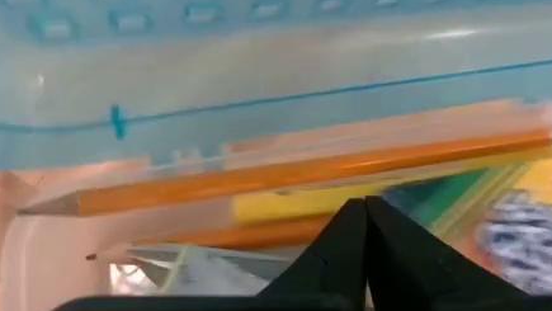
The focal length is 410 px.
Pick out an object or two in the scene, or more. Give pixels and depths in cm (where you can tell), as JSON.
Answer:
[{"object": "green-blue packet", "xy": [444, 199], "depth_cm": 15.5}, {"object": "lid", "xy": [295, 26]}, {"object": "orange pencil", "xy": [320, 172], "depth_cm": 15.3}]

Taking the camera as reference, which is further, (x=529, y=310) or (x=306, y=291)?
(x=306, y=291)

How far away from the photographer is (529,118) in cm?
16.9

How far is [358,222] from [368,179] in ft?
0.241

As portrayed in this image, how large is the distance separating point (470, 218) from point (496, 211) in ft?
0.041

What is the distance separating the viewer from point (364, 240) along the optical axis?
7.8 centimetres

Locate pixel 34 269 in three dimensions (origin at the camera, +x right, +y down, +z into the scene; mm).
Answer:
(-77, 37, 142)

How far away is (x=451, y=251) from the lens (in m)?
0.070

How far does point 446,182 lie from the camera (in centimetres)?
15.8

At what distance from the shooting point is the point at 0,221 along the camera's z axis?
146mm

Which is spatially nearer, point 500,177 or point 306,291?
point 306,291

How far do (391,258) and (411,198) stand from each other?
0.280 feet

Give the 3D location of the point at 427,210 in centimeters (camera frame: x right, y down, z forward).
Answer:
(5.8, 2.1, 15.3)

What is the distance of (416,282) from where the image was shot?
61mm

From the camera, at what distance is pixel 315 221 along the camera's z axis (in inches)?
5.93

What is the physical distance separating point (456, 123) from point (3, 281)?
0.171 m

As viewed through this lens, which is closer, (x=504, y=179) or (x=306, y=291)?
(x=306, y=291)

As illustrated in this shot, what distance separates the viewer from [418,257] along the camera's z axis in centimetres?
6.9
